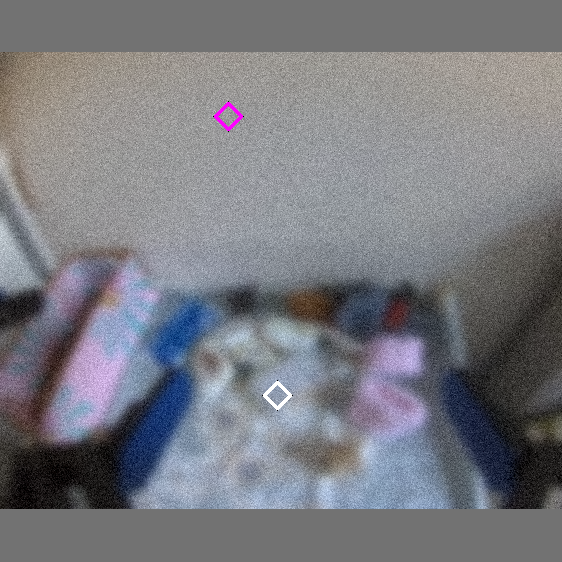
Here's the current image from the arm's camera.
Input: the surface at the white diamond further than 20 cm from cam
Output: Yes.
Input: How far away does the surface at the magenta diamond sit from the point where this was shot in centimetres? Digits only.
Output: 26.1
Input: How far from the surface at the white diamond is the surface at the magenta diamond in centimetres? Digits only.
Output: 30.0
